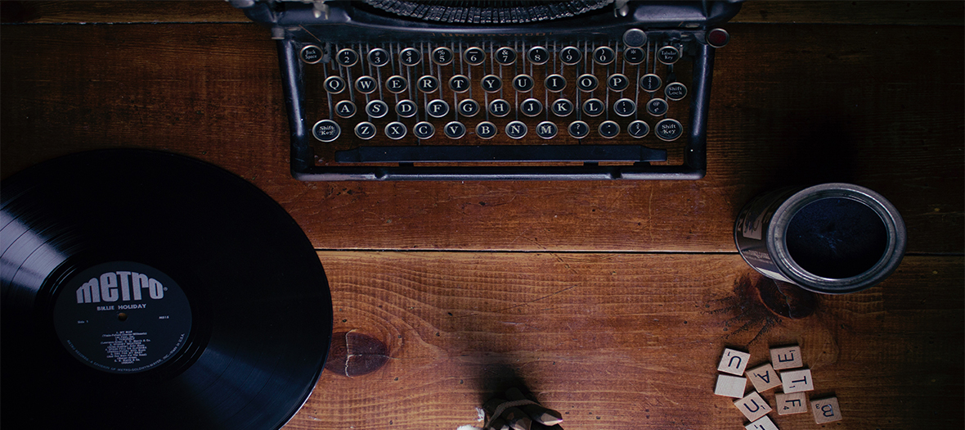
### How long is the space bar please, in inches? Just the number.
8.6

### How long is the typewriter keyboard please, in inches? Just the number.
10.3

### How long is the metal tin can please, in inches? Just the number.
4.2

### Before I pick it up, is the record label wider than 8 in? True or false?
False

